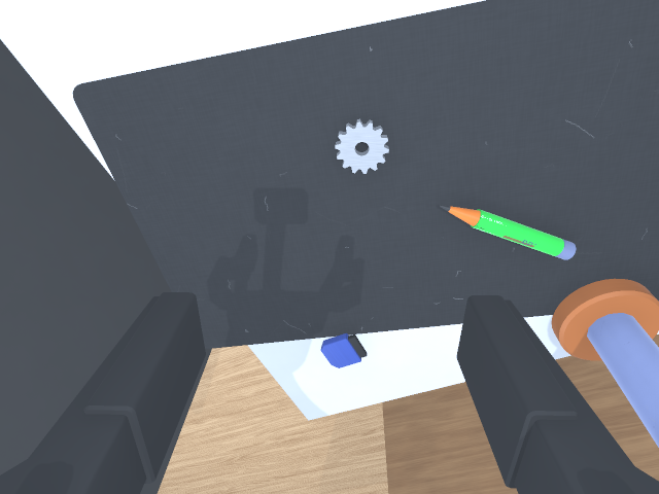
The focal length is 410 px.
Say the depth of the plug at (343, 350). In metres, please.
0.427
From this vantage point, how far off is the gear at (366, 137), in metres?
0.304
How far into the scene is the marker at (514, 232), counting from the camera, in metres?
0.333
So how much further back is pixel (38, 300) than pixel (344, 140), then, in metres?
0.180
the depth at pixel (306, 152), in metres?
0.321
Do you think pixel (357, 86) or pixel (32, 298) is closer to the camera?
pixel (357, 86)
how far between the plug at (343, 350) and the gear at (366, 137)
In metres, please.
0.226
